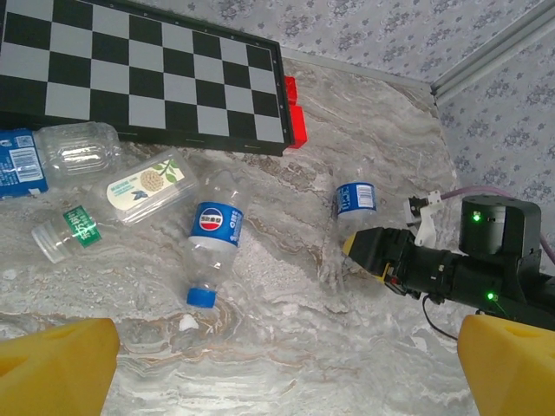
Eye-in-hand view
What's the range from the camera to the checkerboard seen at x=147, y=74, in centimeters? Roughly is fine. 41 cm
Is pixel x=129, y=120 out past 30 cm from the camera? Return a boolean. true
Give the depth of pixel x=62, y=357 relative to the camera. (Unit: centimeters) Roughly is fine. 7 cm
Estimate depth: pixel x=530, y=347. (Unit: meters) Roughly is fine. 0.07 m
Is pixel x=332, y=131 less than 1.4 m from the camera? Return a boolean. true
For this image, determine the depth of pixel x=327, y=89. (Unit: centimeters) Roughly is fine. 61 cm
